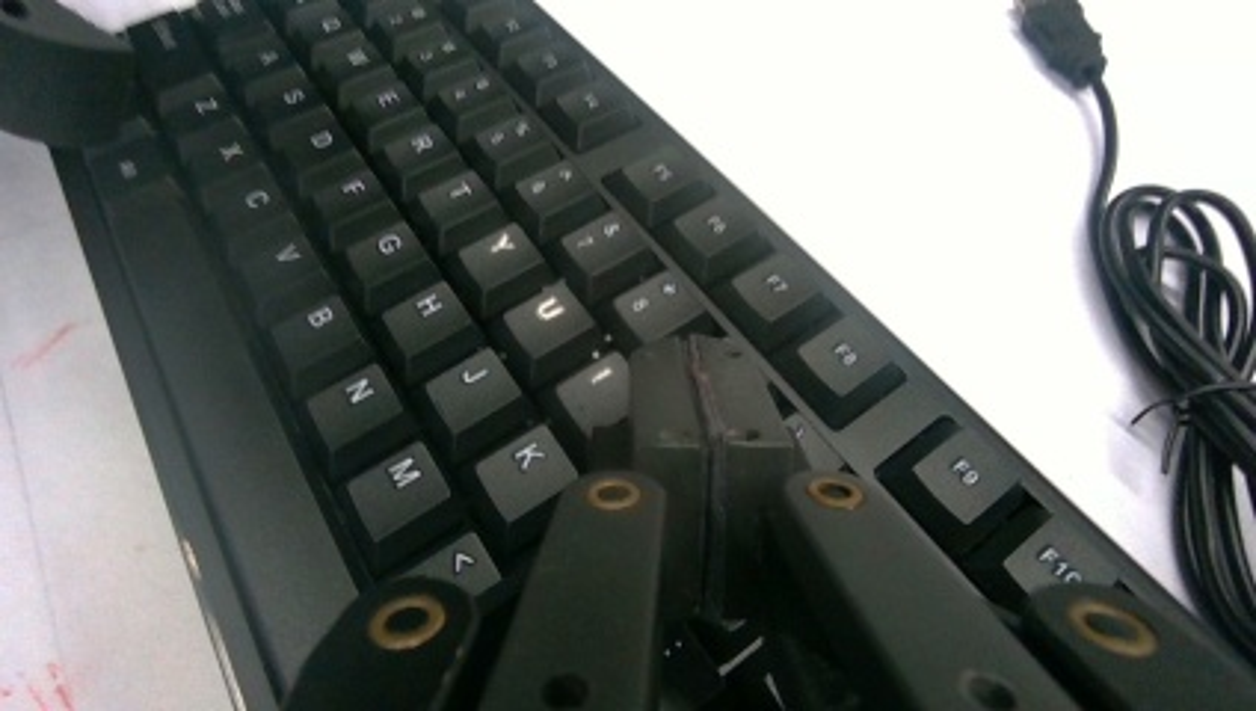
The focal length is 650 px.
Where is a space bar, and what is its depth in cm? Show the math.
Pixel: (294, 585)
Edges: (188, 449), (277, 416)
Span in pixels = sqrt((277 - 188)**2 + (449 - 416)**2) = 95 px
Physical span ~ 1.6 cm
Depth = focal length * physical span / span in pixels = 650 * 1.6 / 95 = 10.9 cm
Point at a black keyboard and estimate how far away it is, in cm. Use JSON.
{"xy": [404, 220], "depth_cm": 14.3}
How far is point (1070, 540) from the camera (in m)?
0.102
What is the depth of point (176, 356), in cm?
12.3
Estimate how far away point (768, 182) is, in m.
0.172
